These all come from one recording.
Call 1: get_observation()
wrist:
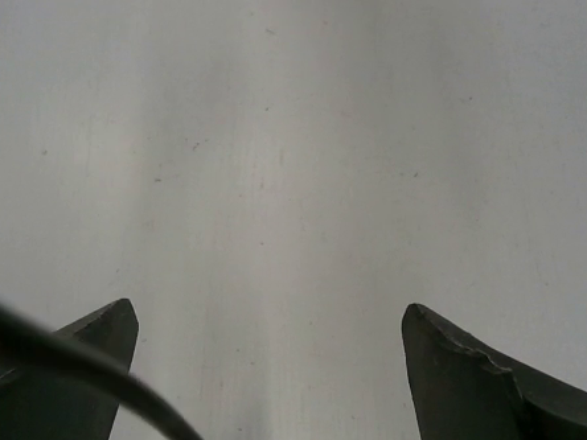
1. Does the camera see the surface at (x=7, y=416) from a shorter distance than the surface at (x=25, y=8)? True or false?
True
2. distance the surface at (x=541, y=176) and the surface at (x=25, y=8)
36.8 cm
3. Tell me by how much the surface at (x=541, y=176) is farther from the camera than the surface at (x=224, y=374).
10.9 cm
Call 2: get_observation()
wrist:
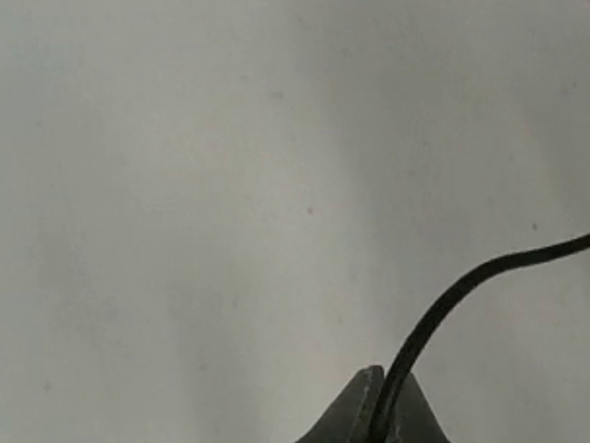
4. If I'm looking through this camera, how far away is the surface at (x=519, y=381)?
32.6 cm
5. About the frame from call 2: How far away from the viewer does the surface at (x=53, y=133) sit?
39.1 cm
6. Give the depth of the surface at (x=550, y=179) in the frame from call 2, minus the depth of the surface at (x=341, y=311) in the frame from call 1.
7.2 cm
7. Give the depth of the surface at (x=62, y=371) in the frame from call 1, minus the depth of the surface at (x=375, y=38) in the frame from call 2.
-31.1 cm
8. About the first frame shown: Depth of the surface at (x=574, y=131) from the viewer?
40.4 cm
